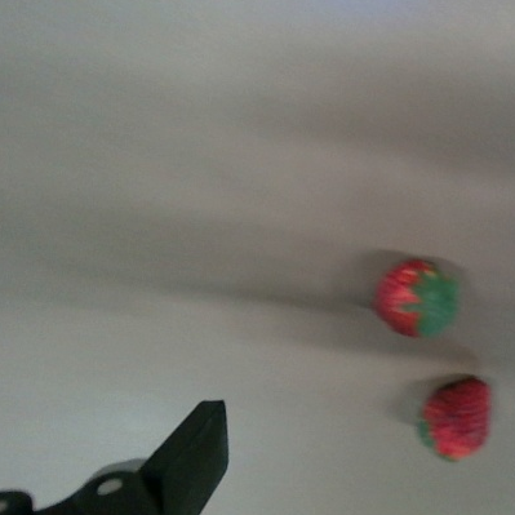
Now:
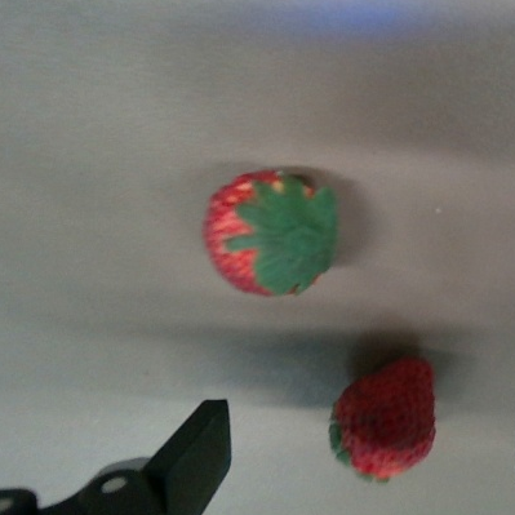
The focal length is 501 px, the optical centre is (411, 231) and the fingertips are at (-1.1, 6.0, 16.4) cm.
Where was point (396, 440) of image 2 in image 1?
[467, 433]
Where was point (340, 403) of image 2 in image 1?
[424, 408]
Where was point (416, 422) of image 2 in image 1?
[477, 422]
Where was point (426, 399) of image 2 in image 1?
[485, 407]
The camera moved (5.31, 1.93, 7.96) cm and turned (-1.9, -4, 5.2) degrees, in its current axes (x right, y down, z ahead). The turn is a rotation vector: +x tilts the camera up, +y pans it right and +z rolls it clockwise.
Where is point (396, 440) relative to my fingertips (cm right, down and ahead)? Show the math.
Same point in image 1: (467, 433)
Lens distortion: small
Corrected for the turn = (467, 433) rotated by (1.9, 4, -5.2) degrees = (519, 409)
Disparity in x = 519 - 396 = 123 px
Pixels from centre = 519 - 411 = 108 px
Depth = (focal length * move right - pixels from centre * move ahead) / disparity = (501 * 5.31 - 108 * 7.96) / 123 = (2660.31 - 859.68) / 123 = 1800.63 / 123 = 14.6 cm
Right of the camera = (x - centre x) * depth / focal length = (396 - 411) * 14.6 / 501 = -0.4 cm
Down from the camera = (y - centre y) * depth / focal length = (440 - 231) * 14.6 / 501 = 6.1 cm
From the fingertips = (right, down, depth) - fingertips = (-0.4, 6.1, 14.6) - (-1.1, 6.0, 16.4) = (0.7, 0.1, -1.8) cm
Is that point where the fingertips would close? yes
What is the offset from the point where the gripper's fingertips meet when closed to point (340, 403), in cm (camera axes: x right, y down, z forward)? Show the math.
Same point in image 1: (424, 408)
Lens distortion: small
Corrected for the turn = (424, 408) rotated by (1.9, 4, -5.2) degrees = (474, 387)
Disparity in x = 474 - 340 = 134 px
Pixels from centre = 474 - 411 = 63 px
Depth = (focal length * move right - pixels from centre * move ahead) / disparity = (501 * 5.31 - 63 * 7.96) / 134 = (2660.31 - 501.48) / 134 = 2158.83 / 134 = 16.1 cm
Right of the camera = (x - centre x) * depth / focal length = (340 - 411) * 16.1 / 501 = -2.3 cm
Down from the camera = (y - centre y) * depth / focal length = (403 - 231) * 16.1 / 501 = 5.5 cm
From the fingertips = (right, down, depth) - fingertips = (-2.3, 5.5, 16.1) - (-1.1, 6.0, 16.4) = (-1.2, -0.5, -0.3) cm
Is that point where the fingertips would close? yes
